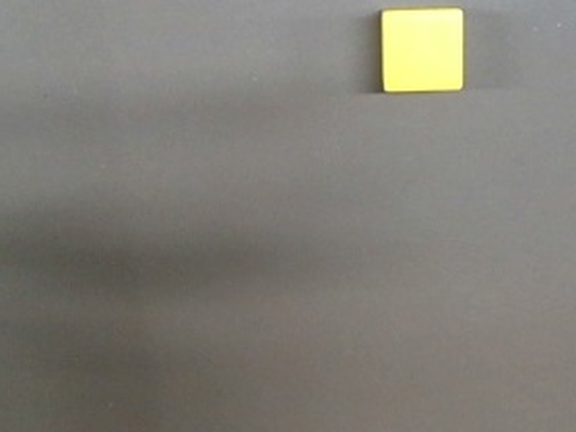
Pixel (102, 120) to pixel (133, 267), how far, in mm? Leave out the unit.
110

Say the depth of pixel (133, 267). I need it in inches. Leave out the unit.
23.9

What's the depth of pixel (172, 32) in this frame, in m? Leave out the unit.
0.557

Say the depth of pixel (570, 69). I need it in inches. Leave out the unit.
21.1

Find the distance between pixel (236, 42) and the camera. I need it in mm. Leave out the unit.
554

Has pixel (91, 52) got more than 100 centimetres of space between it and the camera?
nope

